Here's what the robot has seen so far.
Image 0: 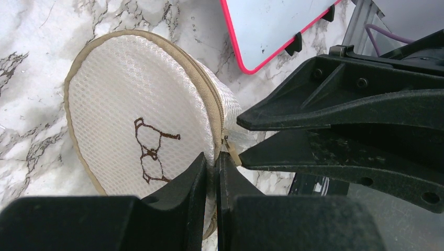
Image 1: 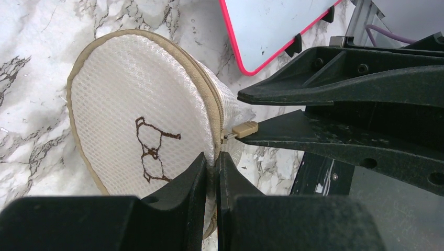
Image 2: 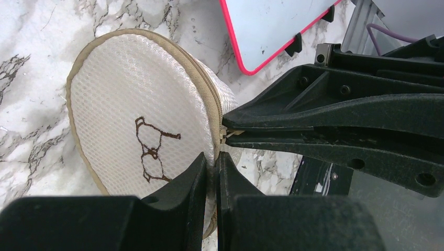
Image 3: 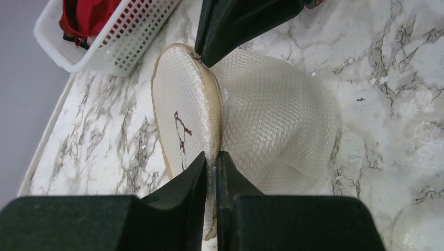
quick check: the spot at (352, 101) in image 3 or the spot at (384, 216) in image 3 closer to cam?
the spot at (384, 216) in image 3
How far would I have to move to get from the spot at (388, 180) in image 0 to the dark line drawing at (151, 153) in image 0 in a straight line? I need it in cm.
15.3cm
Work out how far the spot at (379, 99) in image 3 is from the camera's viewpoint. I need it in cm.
25.3cm
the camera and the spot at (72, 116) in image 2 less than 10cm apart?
no
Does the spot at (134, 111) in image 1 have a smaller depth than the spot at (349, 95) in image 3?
yes
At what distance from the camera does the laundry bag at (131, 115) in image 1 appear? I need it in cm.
15.8cm
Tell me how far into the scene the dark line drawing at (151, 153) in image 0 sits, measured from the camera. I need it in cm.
15.9cm
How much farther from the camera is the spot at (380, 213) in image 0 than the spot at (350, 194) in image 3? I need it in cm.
19.6cm
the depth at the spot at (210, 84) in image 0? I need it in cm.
13.3cm
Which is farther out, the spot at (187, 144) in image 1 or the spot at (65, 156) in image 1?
the spot at (65, 156) in image 1
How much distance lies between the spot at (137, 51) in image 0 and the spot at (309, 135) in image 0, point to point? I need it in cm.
13.1cm
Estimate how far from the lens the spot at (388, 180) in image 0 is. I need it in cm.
13.6cm
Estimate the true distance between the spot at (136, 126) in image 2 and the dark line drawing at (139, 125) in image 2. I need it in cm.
0.3cm
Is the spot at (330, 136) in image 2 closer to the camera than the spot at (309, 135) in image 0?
yes
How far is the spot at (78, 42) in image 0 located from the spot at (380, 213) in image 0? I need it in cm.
57.0cm
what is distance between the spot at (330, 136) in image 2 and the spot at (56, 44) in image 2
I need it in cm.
29.2cm
